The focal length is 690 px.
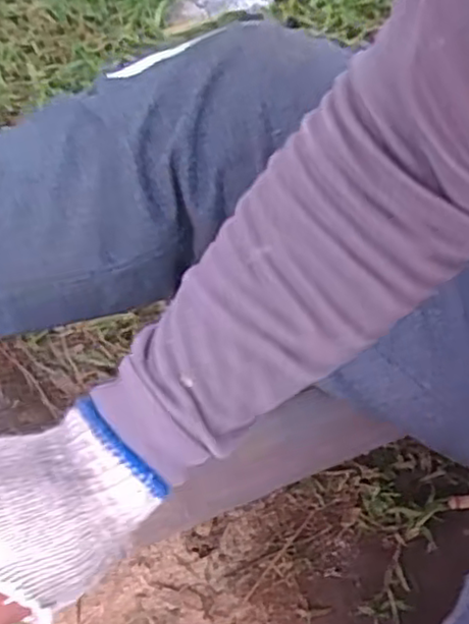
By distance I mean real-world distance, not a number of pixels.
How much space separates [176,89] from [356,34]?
58.1 cm

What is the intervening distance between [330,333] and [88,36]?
2.532 feet

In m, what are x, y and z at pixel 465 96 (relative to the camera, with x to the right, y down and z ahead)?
(0.082, -0.073, 0.267)

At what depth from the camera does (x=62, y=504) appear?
275mm

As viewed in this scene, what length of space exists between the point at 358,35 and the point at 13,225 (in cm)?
65.0

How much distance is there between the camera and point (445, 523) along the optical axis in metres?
0.59

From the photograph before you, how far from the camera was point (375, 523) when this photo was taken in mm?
567

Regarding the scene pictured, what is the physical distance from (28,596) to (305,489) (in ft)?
1.18

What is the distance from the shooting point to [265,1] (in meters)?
0.99

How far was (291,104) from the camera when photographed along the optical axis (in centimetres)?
45.2

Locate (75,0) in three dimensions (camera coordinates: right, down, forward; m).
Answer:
(-0.208, -0.391, 0.999)

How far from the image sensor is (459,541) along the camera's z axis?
0.58m

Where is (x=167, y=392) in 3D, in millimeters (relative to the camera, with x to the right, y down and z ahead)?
(-28, 36, 291)

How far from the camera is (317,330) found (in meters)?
0.30

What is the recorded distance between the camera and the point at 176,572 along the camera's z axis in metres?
0.55

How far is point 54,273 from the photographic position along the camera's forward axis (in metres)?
0.48
